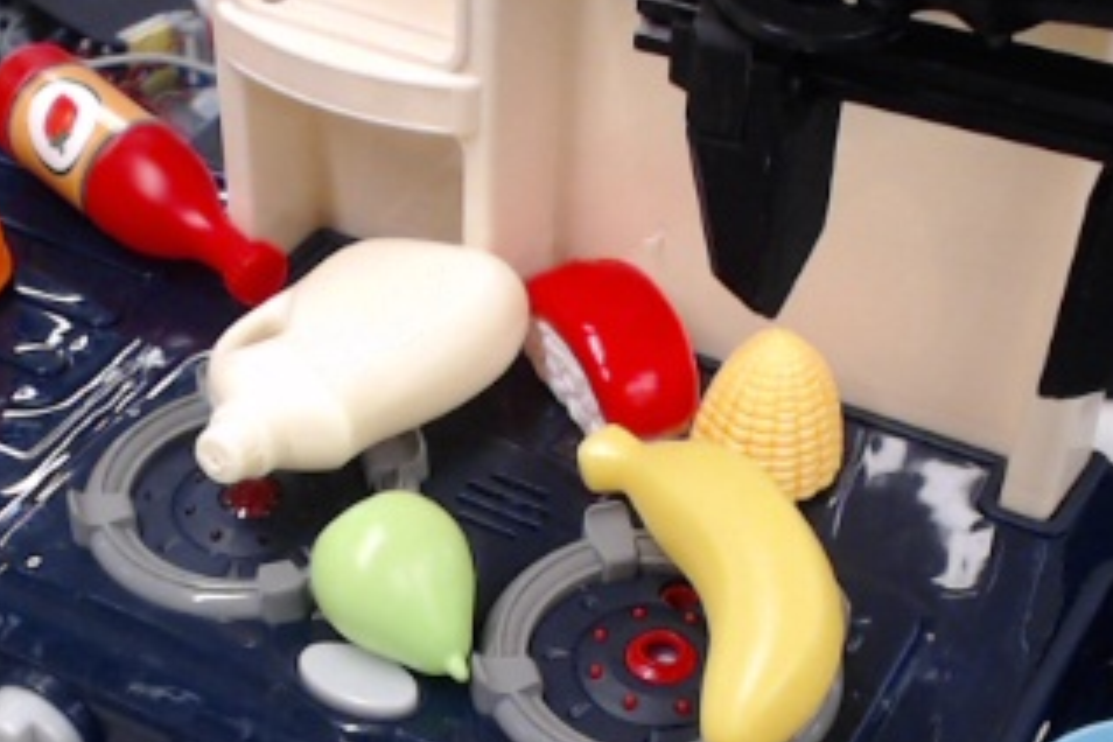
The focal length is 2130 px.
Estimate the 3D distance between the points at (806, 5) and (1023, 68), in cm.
3.4
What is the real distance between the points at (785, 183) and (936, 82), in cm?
3.4
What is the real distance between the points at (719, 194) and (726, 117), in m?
0.015
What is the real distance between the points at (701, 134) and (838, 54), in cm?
2.3
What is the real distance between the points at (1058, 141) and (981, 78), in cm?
1.5
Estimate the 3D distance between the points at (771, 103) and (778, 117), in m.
0.006
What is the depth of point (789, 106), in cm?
32.3
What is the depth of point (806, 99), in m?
0.334
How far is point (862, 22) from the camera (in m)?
0.314
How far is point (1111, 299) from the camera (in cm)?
31.4
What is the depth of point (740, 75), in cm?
31.2
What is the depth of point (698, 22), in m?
0.310
